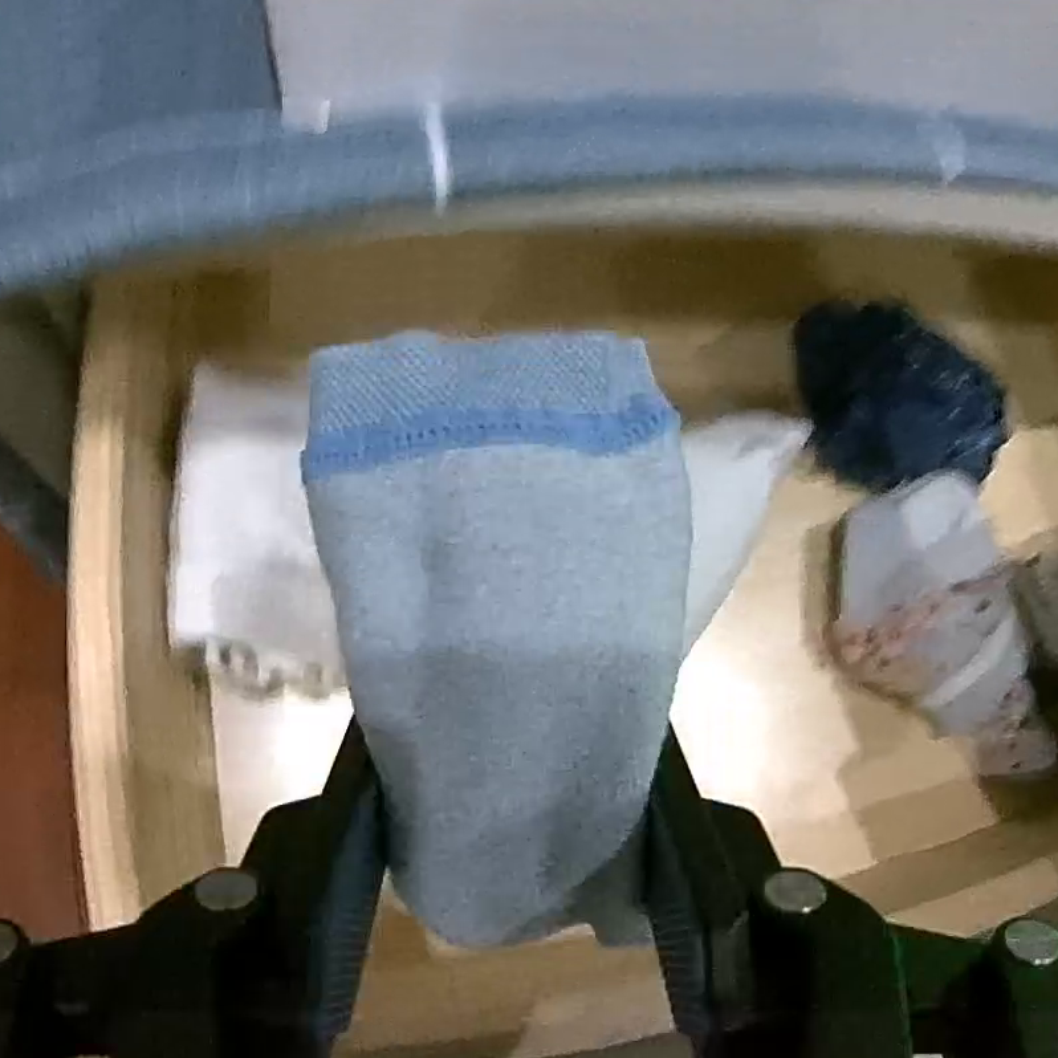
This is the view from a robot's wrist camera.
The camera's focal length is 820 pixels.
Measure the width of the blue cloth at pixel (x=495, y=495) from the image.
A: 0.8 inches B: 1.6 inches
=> B
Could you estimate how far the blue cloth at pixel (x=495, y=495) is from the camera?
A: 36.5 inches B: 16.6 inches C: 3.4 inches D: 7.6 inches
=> C
